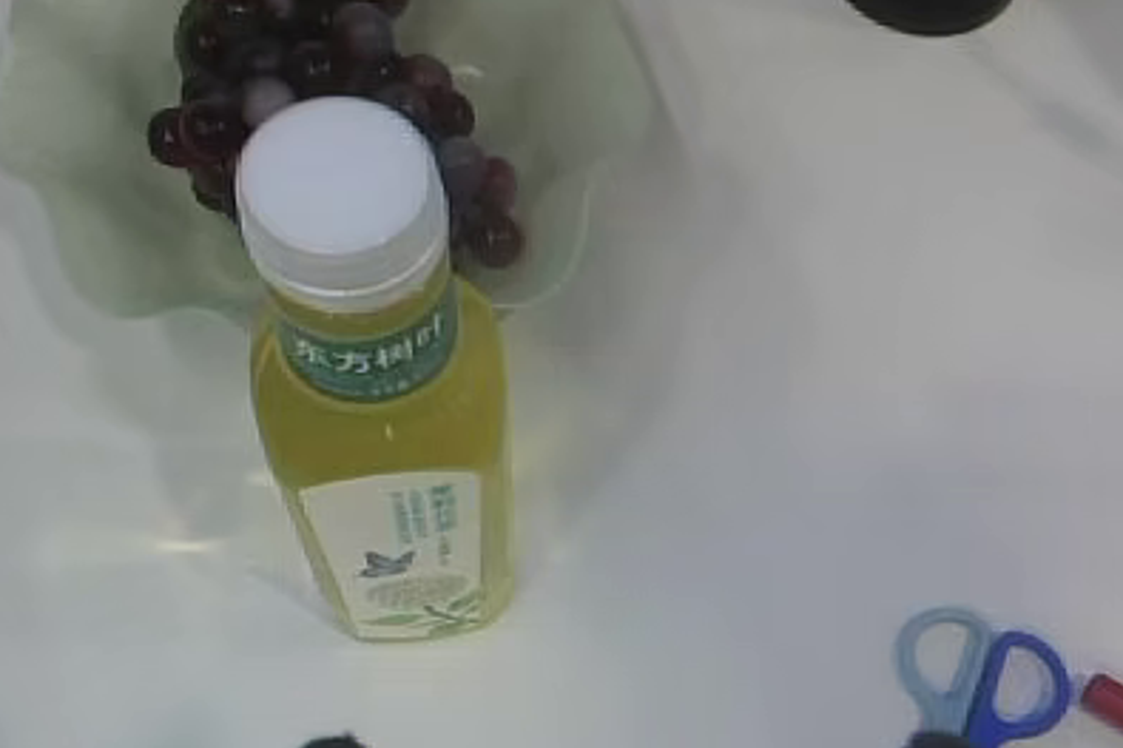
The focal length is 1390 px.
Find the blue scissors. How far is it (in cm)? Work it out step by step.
Position in the image: (962, 709)
Opposite edges: (897, 645), (1059, 720)
Size in the image = sqrt((1059 - 897)**2 + (720 - 645)**2) = 179 px
Physical size ~ 5.4 cm
Depth = focal length * physical size / size in the image = 1390 * 5.4 / 179 = 41.9 cm
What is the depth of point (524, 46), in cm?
51.9
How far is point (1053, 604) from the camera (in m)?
0.456
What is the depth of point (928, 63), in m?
0.552
